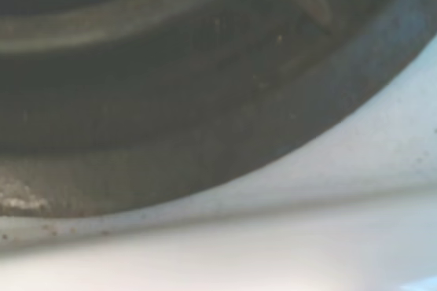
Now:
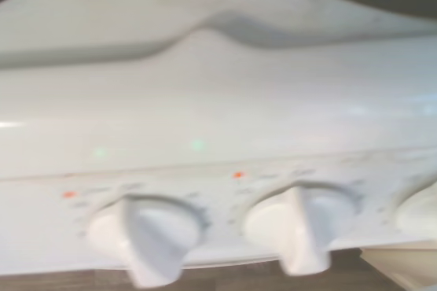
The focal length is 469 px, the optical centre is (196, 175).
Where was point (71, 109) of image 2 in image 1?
out of view
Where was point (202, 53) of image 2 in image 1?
out of view
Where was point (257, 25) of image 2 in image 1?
out of view
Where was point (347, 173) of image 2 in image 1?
out of view
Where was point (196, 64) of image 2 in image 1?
out of view
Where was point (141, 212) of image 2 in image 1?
out of view
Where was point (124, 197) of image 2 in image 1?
out of view
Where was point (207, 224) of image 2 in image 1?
out of view
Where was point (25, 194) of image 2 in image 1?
out of view
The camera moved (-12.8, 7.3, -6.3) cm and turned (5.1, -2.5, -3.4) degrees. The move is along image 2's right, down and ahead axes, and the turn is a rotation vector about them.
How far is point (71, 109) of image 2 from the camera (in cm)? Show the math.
In image 1: out of view, so can't triangulate
Estimated depth ≈ 15.8 cm
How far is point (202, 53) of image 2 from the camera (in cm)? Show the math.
In image 1: out of view, so can't triangulate
Estimated depth ≈ 15.8 cm
